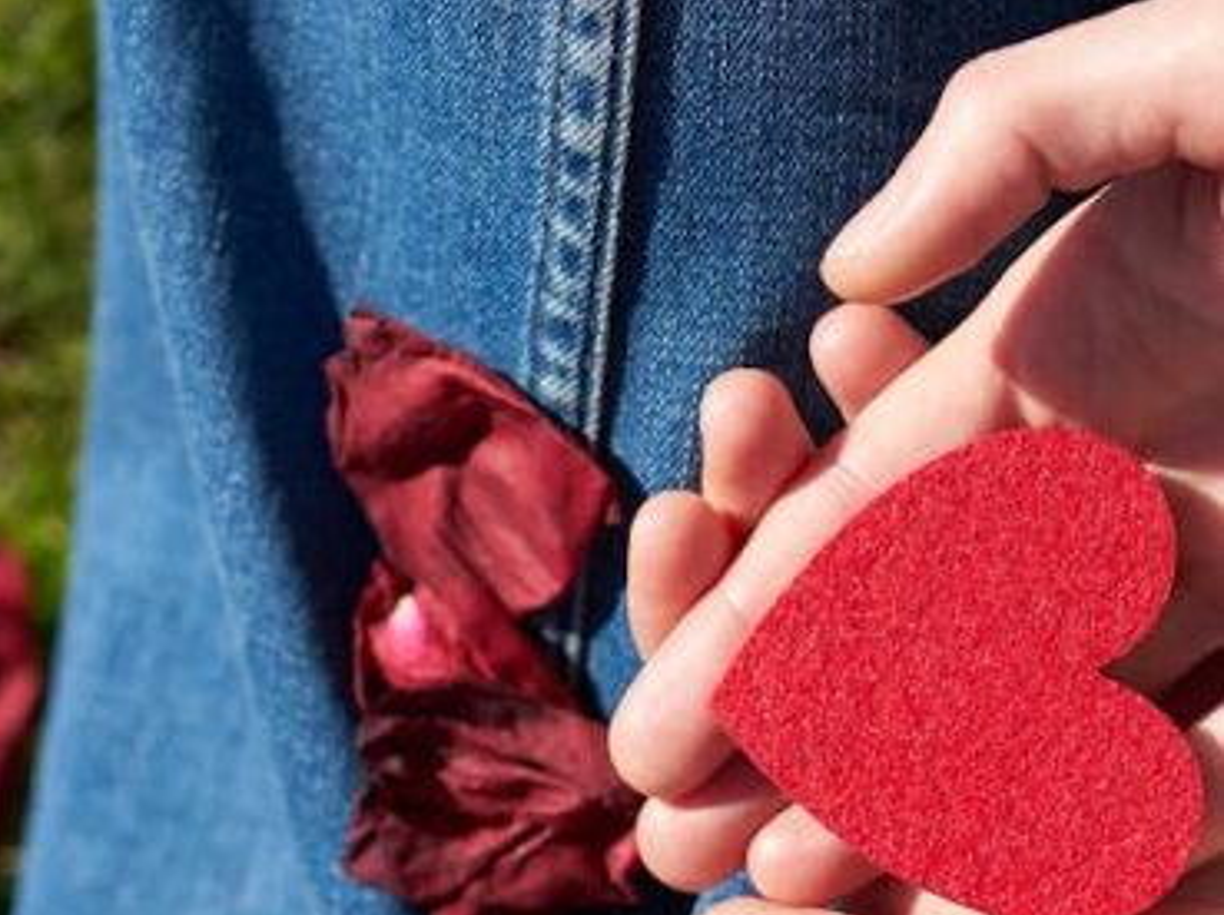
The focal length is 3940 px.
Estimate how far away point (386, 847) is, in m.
0.652
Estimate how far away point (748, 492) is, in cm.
61.0
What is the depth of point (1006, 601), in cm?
60.5
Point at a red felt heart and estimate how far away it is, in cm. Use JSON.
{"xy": [986, 687], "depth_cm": 60.4}
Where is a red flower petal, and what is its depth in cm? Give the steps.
Position in the image: (459, 469)
Edge pixels: (340, 353), (572, 578)
Apparent size = √((572 − 340)² + (578 − 353)²) = 323 px
Real size ≈ 5.2 cm
Distance = focal length × real size / apparent size = 3940 × 5.2 / 323 = 63.4 cm
